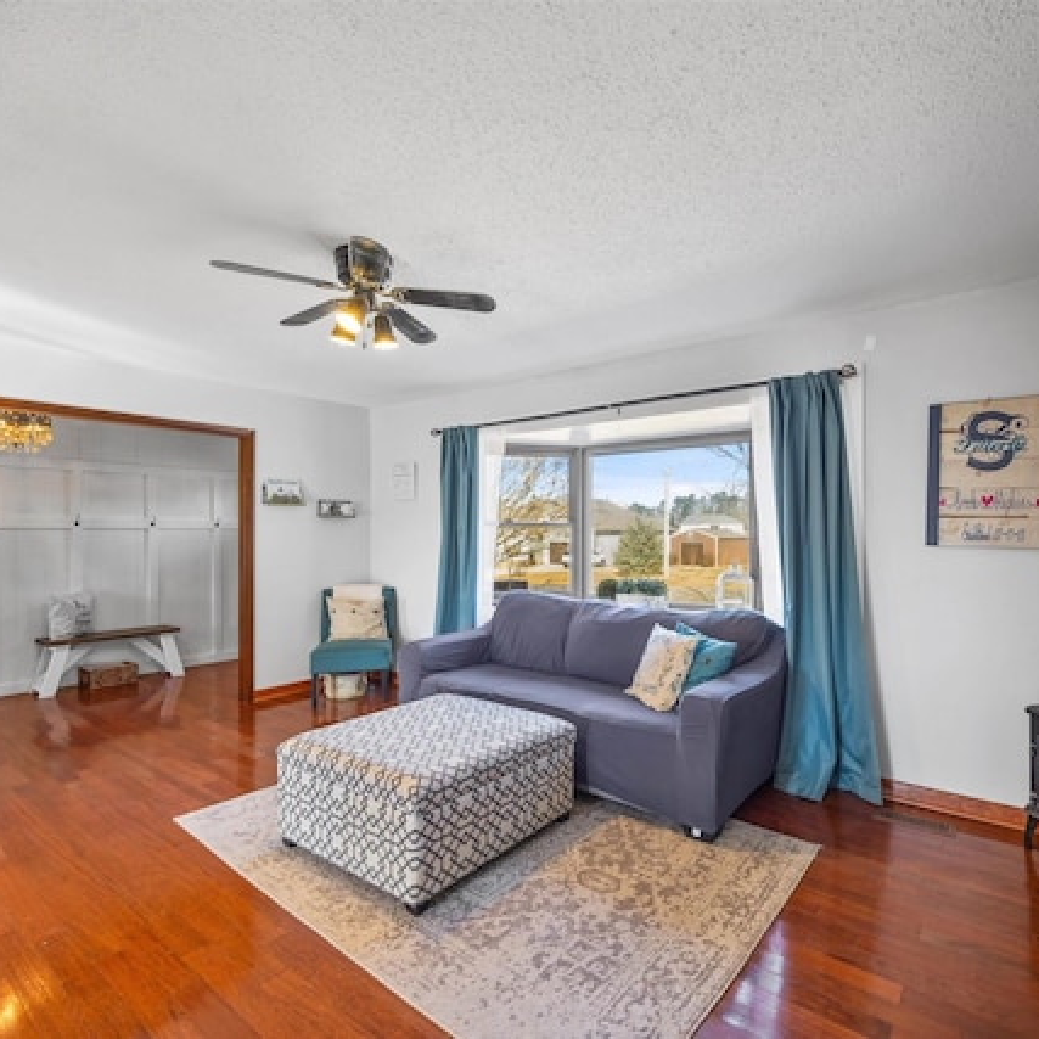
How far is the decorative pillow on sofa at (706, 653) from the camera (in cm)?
298.4
